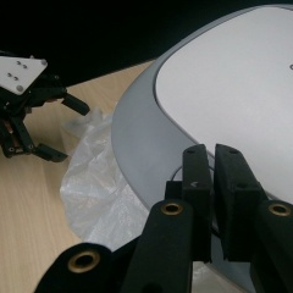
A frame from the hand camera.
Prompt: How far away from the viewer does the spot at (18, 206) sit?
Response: Around 41.1 centimeters.

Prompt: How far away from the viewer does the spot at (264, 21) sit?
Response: Around 18.4 centimeters.

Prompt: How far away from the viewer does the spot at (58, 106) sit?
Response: Around 52.8 centimeters.

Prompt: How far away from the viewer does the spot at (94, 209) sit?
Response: Around 14.6 centimeters.

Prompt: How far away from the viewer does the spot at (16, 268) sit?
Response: Around 35.8 centimeters.

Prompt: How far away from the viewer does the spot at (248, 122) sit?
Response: Around 12.9 centimeters.

